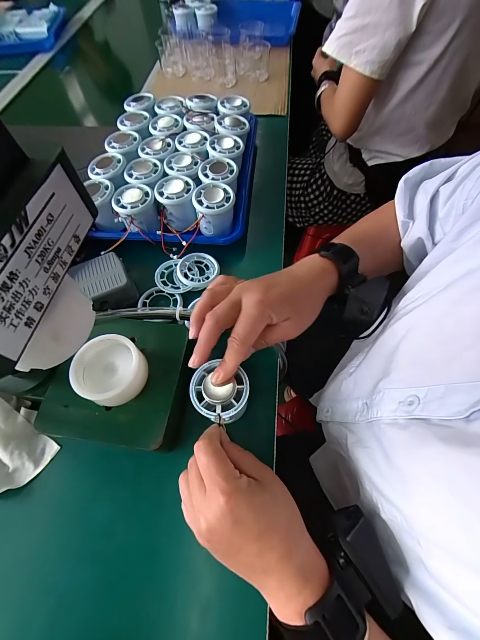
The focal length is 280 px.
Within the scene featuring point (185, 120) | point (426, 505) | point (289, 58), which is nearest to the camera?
point (426, 505)

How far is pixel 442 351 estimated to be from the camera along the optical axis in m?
0.207

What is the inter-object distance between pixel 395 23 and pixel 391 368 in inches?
23.84

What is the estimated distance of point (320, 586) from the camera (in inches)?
7.52

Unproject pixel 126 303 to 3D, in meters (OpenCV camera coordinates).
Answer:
(-0.147, -0.021, 0.361)

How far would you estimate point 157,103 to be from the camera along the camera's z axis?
0.485 meters

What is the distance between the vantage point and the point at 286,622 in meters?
0.192

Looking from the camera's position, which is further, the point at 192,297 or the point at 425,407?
the point at 192,297

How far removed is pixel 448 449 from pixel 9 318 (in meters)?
0.235

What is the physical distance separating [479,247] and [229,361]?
8.44 inches

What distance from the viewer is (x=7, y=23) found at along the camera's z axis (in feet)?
2.581

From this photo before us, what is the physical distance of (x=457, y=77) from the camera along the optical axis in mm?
554

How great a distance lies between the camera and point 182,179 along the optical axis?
1.284 ft

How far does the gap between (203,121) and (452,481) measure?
545 mm

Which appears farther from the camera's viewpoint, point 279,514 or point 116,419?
point 116,419

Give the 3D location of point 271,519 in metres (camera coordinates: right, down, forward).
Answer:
(0.022, 0.141, 0.196)

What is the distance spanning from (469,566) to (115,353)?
0.293 m

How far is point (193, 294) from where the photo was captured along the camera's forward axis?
371mm

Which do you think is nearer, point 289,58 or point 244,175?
point 244,175

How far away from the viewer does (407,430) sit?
0.204 metres

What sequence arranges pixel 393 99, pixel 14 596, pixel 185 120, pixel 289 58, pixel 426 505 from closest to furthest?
pixel 426 505 < pixel 14 596 < pixel 185 120 < pixel 393 99 < pixel 289 58

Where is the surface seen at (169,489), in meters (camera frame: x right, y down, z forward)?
(-0.068, 0.162, 0.267)

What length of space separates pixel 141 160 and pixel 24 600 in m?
0.513
